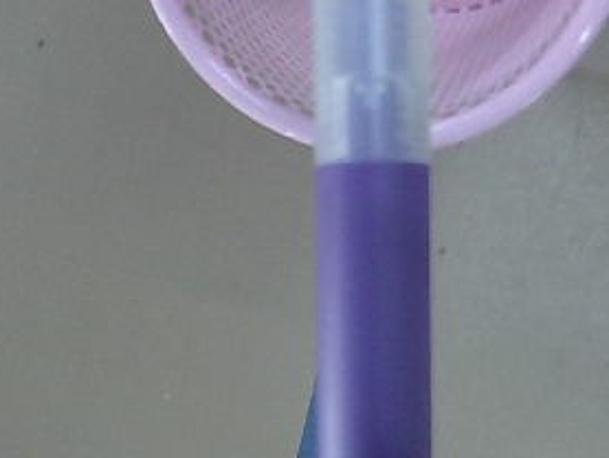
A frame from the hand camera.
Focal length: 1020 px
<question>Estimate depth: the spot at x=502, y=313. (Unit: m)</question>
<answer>0.32</answer>
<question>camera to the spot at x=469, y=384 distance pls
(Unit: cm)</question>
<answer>33</answer>
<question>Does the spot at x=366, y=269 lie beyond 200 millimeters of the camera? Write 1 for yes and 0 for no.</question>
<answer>0</answer>
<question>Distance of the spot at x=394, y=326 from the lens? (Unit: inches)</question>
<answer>5</answer>
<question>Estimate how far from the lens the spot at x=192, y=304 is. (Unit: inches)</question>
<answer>14</answer>
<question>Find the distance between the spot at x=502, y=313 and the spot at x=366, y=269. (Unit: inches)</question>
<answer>8</answer>
